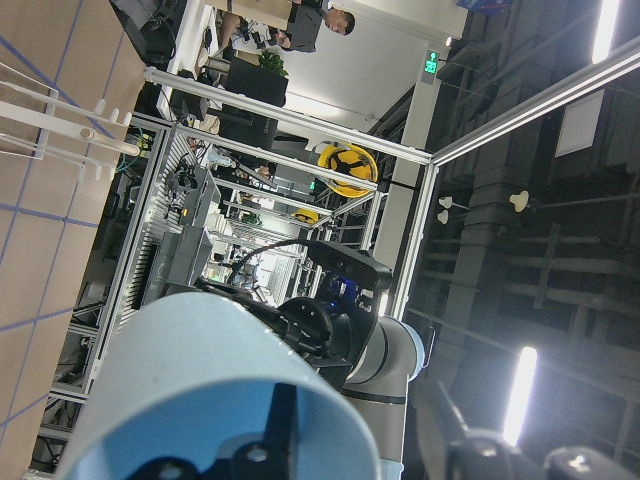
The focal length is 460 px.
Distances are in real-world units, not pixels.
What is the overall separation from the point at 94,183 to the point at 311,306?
995 millimetres

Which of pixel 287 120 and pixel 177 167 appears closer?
pixel 287 120

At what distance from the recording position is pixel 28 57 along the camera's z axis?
75.9 cm

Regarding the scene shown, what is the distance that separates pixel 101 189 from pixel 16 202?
0.42 m

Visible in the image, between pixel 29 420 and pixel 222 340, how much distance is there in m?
1.34

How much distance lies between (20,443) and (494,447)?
1.40 metres

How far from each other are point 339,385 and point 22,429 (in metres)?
1.14

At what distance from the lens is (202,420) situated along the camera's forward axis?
18.3 centimetres

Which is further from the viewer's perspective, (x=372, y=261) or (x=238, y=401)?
(x=372, y=261)

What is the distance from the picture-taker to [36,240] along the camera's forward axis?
0.97 m

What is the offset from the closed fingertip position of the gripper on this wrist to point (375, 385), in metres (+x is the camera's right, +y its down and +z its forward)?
(0.040, 0.085, 0.299)

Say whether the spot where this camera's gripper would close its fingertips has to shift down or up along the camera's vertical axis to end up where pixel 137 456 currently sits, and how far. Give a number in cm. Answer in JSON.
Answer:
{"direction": "down", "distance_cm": 1.9}

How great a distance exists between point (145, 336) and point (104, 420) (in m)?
0.04

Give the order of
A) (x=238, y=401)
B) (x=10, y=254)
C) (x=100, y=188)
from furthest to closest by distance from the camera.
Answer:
(x=100, y=188) > (x=10, y=254) > (x=238, y=401)

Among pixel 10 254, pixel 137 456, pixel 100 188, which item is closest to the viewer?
pixel 137 456

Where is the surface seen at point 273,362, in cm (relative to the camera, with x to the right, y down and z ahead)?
(-1.3, 3.3, 12.6)

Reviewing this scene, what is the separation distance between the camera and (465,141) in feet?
4.15

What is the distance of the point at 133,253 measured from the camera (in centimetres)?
182.5

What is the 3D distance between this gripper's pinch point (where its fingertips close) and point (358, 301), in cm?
27.2

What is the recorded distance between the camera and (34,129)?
2.759 feet

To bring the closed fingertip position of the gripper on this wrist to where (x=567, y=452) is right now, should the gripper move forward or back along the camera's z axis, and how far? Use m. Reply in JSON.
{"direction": "back", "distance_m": 0.055}

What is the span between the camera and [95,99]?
1.07m

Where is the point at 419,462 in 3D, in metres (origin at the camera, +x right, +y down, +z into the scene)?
(0.022, 0.051, 0.107)

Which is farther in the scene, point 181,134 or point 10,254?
point 181,134

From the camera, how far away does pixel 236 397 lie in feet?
0.61

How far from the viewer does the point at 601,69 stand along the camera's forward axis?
2.621 feet

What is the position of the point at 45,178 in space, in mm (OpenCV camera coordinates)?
(-561, -128, 936)
